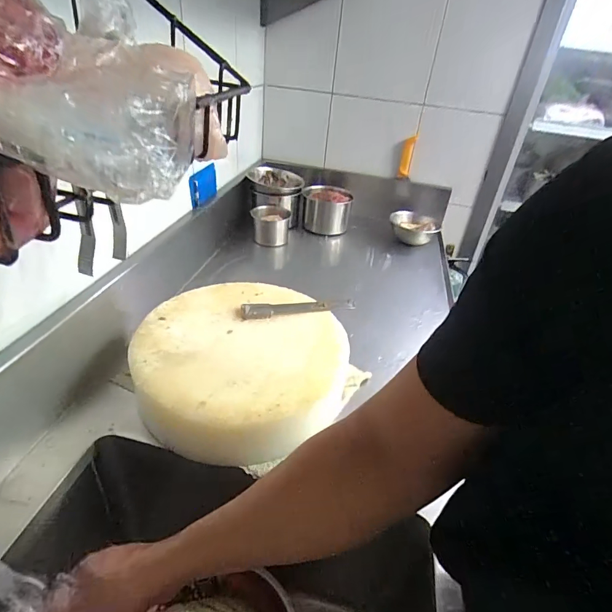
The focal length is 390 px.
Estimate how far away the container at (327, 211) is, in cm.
134.0
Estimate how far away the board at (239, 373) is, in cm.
69.4
